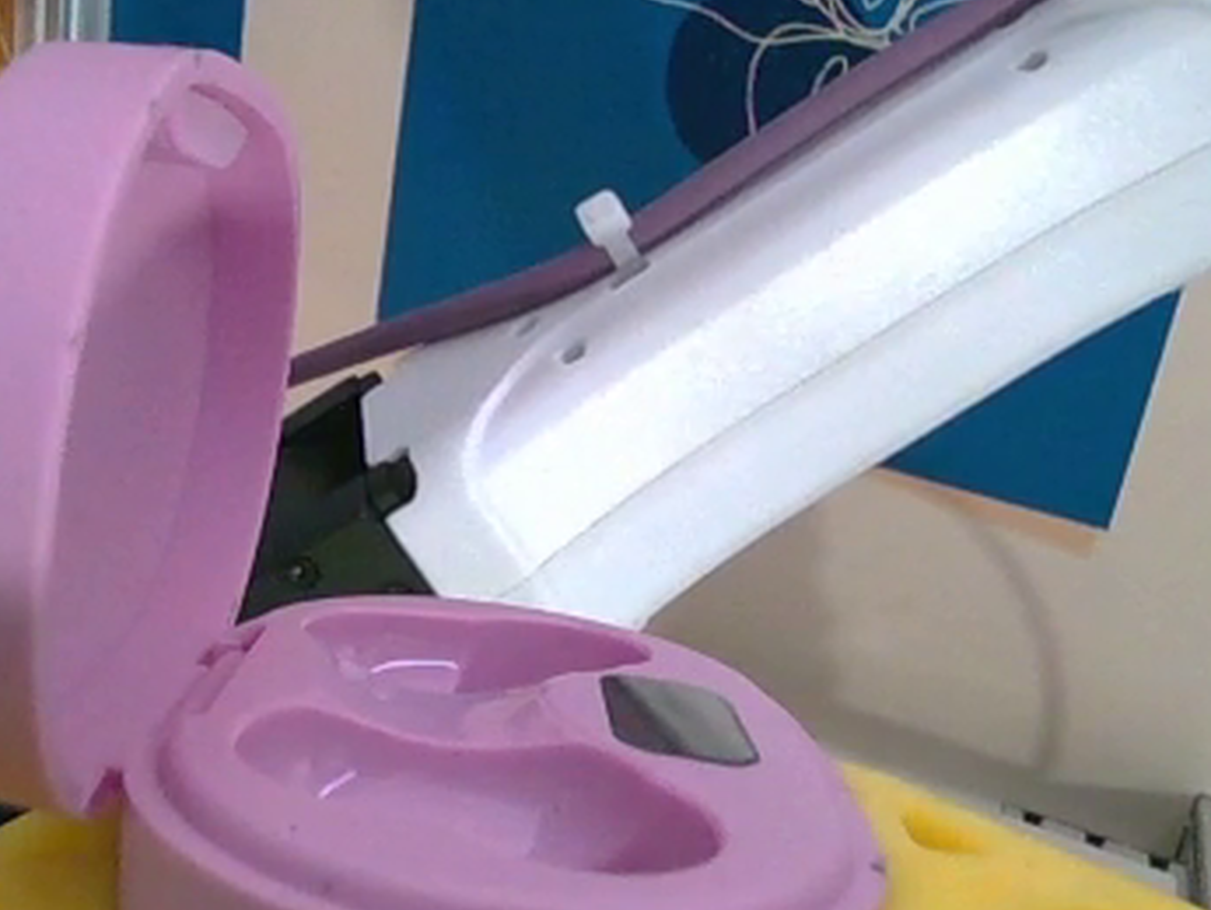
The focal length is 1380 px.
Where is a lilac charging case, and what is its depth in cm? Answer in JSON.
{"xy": [498, 894], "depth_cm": 5.6}
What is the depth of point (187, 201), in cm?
8.9
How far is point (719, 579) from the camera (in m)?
0.778
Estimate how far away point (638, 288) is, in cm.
25.0
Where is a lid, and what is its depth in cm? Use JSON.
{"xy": [166, 201], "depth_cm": 8.6}
